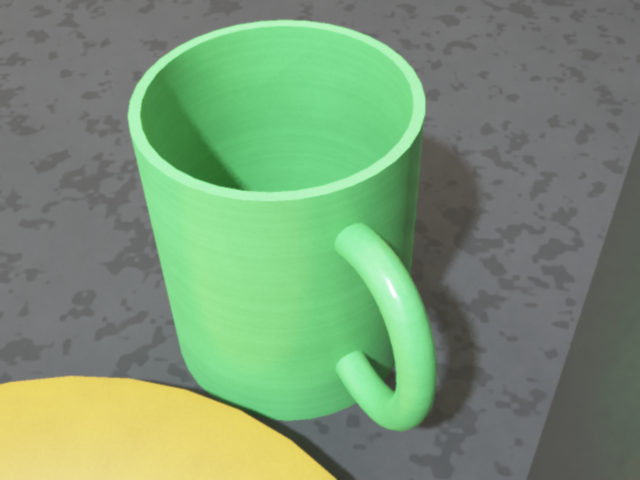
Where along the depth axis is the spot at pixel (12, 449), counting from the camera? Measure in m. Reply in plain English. Relative to the camera, the spot at pixel (12, 449) sits at a depth of 0.244 m.
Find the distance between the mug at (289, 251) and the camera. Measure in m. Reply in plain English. From where the picture was taken, the mug at (289, 251) is about 0.207 m away.
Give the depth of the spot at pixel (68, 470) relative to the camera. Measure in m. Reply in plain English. The camera is separated from the spot at pixel (68, 470) by 0.241 m.
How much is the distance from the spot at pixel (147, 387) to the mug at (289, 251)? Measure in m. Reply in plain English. As the crow flies, the spot at pixel (147, 387) to the mug at (289, 251) is 0.078 m.
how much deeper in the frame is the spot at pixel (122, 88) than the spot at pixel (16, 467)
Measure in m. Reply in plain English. The camera's distance to the spot at pixel (122, 88) is greater than its distance to the spot at pixel (16, 467) by 0.146 m.
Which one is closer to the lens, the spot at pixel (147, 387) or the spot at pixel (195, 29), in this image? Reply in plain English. Of the two, the spot at pixel (147, 387) and the spot at pixel (195, 29), the one nearest the camera is the spot at pixel (147, 387).
